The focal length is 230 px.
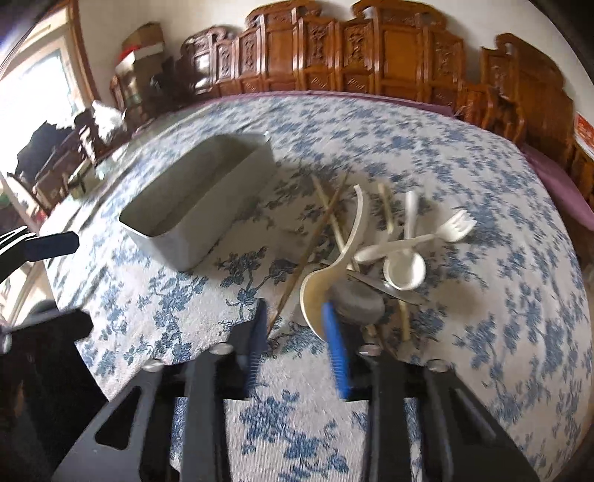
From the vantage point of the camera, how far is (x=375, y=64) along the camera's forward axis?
33.69 inches

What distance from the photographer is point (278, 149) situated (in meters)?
0.361

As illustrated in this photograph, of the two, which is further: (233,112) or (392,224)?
(233,112)

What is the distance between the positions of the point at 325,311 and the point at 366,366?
0.045 m

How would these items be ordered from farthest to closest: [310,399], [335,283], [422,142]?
[422,142]
[335,283]
[310,399]

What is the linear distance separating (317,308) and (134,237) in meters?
0.208

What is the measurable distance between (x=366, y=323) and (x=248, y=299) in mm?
100

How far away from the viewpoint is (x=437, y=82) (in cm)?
76.1

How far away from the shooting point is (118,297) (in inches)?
8.07

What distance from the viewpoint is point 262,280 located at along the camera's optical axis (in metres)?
0.202

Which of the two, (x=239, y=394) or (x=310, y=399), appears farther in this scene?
(x=310, y=399)

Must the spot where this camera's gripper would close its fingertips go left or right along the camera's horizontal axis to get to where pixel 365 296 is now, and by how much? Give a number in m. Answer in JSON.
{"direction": "right", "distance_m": 0.050}

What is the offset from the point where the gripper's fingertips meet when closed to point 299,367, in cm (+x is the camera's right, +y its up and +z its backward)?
(0.1, -4.8, -2.0)

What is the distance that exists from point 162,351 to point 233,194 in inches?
6.96

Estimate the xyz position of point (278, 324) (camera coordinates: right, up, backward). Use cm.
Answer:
(-1.4, -5.8, -17.4)

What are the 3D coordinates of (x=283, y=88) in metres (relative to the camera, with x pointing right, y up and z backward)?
(-0.079, 1.014, -1.164)

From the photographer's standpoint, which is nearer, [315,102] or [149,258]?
[149,258]

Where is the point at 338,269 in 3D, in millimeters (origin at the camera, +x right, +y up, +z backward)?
(33, -15, -175)

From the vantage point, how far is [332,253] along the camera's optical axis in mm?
211

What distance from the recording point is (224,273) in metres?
0.211

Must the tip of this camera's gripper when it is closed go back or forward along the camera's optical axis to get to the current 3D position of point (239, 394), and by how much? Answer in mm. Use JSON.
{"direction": "back", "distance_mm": 64}

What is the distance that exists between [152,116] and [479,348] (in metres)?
2.148

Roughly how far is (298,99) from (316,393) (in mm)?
717

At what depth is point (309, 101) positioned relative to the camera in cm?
55.3

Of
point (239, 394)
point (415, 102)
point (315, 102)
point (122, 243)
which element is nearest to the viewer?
point (239, 394)

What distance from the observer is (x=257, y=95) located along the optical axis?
1.178 meters

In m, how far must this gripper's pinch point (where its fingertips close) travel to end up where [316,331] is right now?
0.024
